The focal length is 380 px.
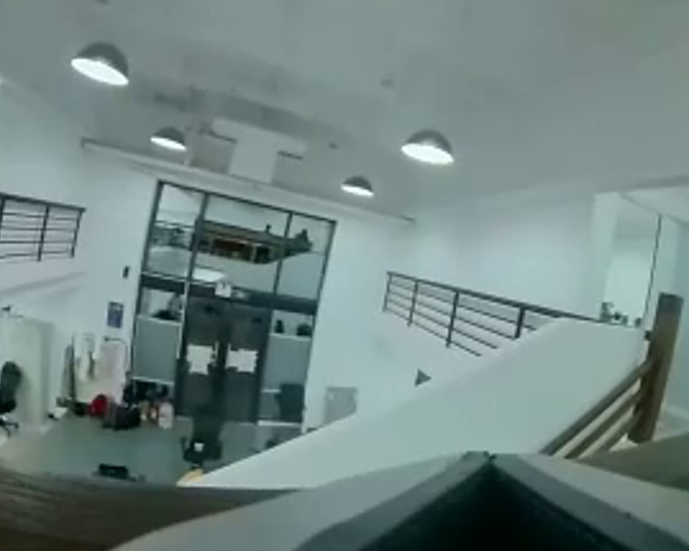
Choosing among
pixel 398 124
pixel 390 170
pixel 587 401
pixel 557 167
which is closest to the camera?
pixel 587 401

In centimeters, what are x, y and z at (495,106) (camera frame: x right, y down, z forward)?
(179.5, -217.3, 437.2)

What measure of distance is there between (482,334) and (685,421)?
260.8 centimetres

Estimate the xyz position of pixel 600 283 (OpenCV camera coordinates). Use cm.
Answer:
(239.9, 8.7, 312.2)

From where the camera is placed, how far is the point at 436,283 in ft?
19.787

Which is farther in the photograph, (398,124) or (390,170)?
(390,170)

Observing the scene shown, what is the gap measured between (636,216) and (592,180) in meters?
1.504

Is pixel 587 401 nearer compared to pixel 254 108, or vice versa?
pixel 587 401

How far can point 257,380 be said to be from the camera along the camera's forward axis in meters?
8.037

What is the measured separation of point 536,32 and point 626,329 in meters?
2.847

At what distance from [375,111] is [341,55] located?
1.235 meters

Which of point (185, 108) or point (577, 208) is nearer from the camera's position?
point (577, 208)

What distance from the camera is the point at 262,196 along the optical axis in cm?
762.8

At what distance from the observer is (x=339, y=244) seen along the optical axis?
8042 millimetres

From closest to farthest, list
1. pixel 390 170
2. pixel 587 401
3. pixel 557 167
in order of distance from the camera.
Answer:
pixel 587 401 → pixel 557 167 → pixel 390 170

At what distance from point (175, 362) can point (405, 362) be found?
14.677ft

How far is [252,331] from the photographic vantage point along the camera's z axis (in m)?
8.003

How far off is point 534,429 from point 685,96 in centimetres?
263.7

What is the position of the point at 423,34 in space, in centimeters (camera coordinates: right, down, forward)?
(67.3, -248.4, 356.1)

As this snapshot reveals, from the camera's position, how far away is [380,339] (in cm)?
772.8

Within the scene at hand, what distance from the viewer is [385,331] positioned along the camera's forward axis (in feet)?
24.842

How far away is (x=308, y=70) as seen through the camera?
4.802 meters

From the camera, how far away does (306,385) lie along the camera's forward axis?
26.545ft
